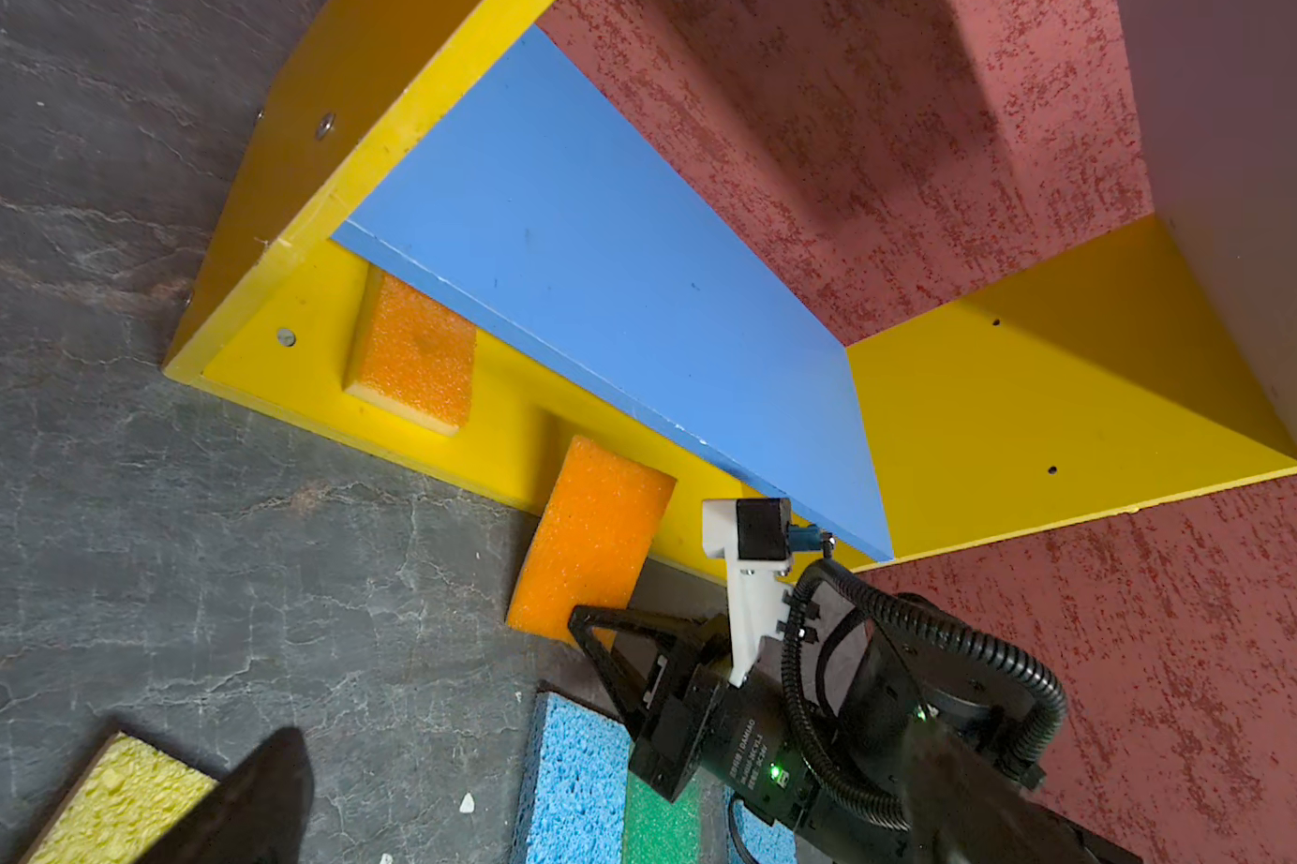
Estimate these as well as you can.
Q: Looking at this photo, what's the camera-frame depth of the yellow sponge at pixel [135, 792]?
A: 22.2 centimetres
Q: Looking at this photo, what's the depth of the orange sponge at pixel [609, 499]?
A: 40.0 centimetres
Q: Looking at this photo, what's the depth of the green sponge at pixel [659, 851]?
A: 39.3 centimetres
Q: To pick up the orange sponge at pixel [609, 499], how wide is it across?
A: 7.3 centimetres
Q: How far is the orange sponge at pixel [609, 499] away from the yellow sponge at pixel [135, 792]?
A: 25.4 centimetres
